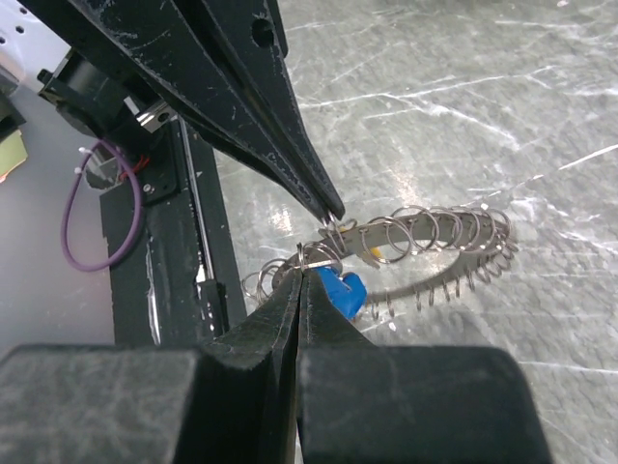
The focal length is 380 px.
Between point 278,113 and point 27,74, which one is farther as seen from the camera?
point 27,74

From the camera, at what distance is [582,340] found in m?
0.30

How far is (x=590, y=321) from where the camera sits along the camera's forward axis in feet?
0.99

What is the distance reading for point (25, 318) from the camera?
461 millimetres

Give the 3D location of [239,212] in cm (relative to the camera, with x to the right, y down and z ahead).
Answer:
(-8.7, -2.0, 43.3)

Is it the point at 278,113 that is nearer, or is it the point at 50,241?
the point at 278,113

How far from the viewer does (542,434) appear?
0.100 ft

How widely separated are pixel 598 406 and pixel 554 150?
0.22 metres

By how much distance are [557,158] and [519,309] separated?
15.1 centimetres

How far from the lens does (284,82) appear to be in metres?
0.13

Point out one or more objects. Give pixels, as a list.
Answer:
- blue-headed key (339, 290)
- keyring (435, 232)

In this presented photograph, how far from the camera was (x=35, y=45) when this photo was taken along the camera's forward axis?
0.35 meters

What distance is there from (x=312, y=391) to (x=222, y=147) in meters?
0.16

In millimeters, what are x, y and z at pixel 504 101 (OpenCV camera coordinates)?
(195, -134, 391)

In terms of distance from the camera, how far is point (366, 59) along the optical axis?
1.511ft

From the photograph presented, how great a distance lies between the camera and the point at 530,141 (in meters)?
0.37

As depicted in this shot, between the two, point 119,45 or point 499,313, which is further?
point 499,313

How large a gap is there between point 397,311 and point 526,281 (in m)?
0.11
